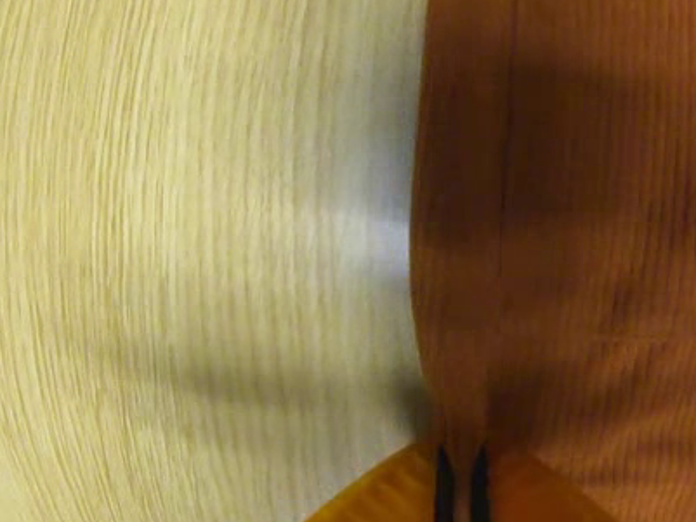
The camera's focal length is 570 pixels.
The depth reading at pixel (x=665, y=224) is 12.4cm.
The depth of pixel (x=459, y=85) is 12.8cm.
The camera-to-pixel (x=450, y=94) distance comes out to 12.9cm.
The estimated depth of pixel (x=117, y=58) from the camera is 14.4cm.
